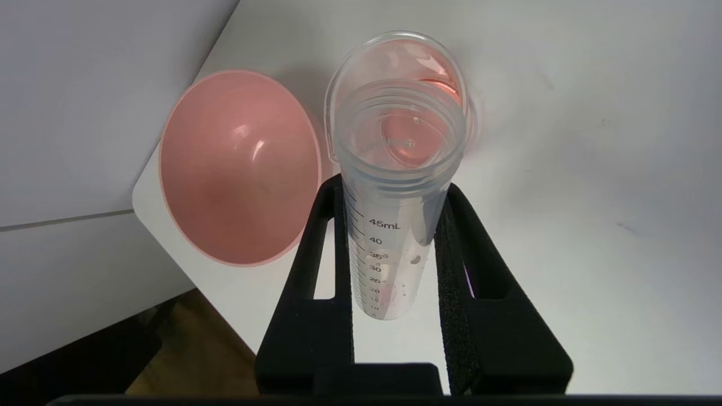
the tube at (388, 242) distance to camera = 4.4 inches
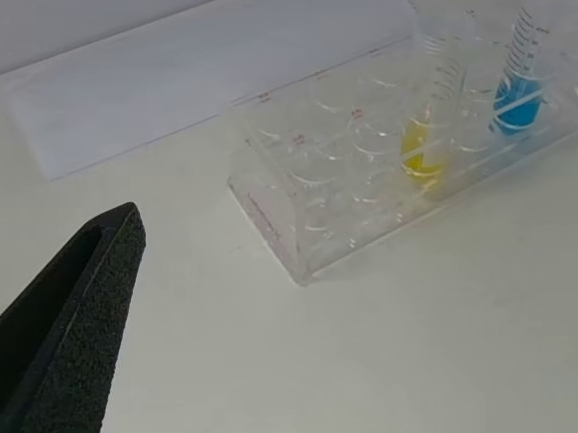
the surface at (489, 150) distance to camera = 15.9 inches
